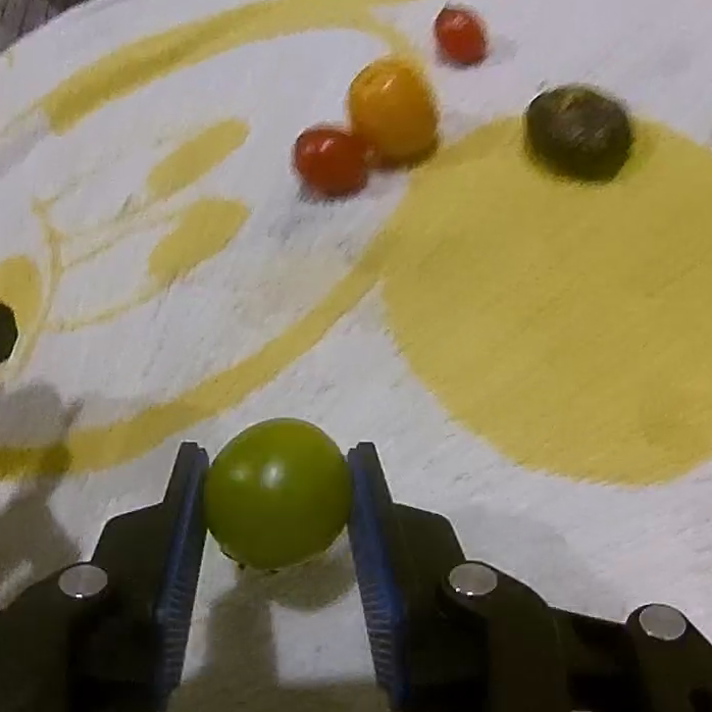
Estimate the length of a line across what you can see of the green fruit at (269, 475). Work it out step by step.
True size ≈ 2.8 cm
Edge pixels: (254, 424), (297, 564)
Size in pixels = √((297 − 254)² + (564 − 424)²) = 146 px
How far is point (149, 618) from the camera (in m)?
0.074
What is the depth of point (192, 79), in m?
0.350
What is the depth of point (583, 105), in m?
0.193
